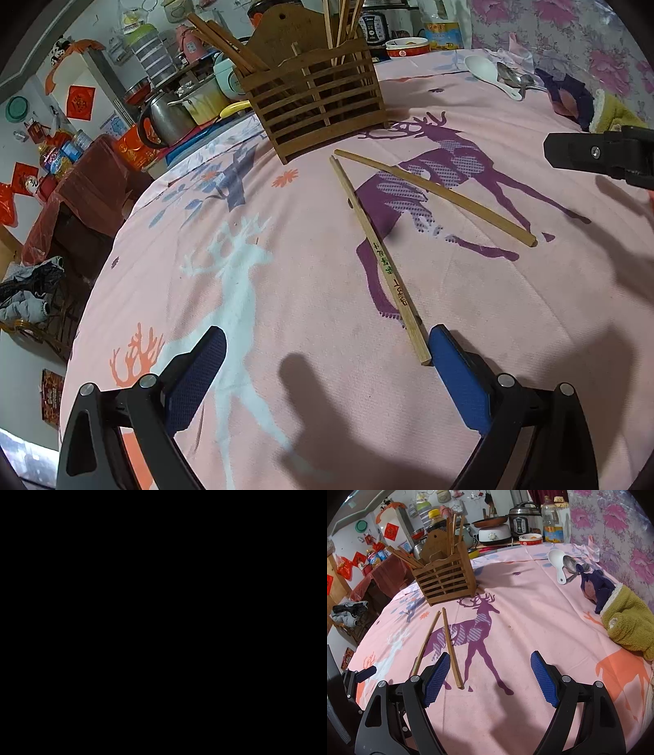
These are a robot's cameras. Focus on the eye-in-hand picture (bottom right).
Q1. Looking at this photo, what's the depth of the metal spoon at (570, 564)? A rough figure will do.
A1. About 290 mm.

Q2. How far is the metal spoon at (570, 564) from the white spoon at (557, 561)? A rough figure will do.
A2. Close to 52 mm.

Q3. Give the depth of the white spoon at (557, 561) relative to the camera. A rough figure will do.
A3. I'd say 331 mm.

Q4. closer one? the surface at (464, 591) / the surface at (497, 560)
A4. That's the surface at (464, 591).

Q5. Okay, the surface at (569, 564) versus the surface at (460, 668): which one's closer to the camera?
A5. The surface at (460, 668), it seems.

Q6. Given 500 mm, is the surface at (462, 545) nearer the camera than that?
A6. Yep.

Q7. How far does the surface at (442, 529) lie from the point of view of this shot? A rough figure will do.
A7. Around 256 mm.

